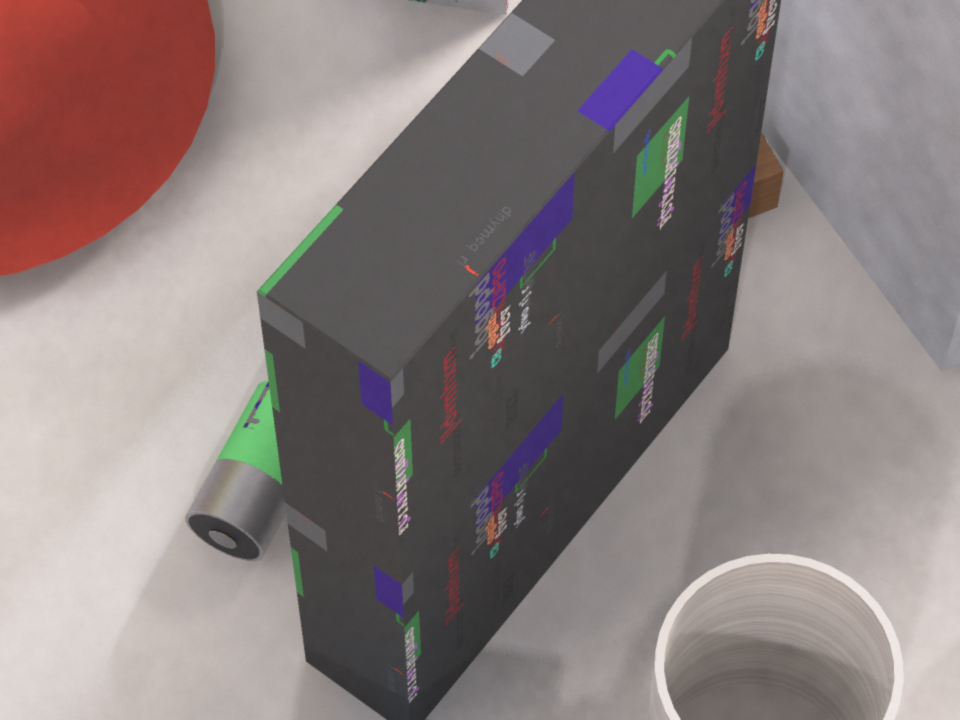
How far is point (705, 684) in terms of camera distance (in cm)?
111.1

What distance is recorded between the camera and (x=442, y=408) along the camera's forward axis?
92.3 cm

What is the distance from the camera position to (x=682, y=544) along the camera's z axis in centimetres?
115.3

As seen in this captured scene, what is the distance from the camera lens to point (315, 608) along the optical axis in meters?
1.073

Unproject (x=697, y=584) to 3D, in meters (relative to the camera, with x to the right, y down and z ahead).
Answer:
(0.073, 0.075, 1.020)

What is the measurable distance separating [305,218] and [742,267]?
0.578 feet

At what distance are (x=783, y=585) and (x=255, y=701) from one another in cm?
21.0

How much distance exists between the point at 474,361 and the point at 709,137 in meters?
0.132

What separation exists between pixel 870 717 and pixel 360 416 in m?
0.259

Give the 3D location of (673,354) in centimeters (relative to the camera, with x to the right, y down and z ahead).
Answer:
(7.2, -0.2, 112.3)

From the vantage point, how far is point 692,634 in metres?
1.055

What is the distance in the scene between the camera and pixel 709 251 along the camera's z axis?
1.083 metres

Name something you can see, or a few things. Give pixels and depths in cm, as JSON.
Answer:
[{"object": "battery", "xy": [243, 487], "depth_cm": 112.8}]

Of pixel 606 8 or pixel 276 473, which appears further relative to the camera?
pixel 276 473

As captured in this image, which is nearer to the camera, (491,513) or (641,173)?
(641,173)

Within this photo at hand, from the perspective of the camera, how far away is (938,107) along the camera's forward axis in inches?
42.34

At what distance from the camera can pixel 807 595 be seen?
1043 millimetres

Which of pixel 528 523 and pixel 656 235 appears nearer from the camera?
pixel 656 235
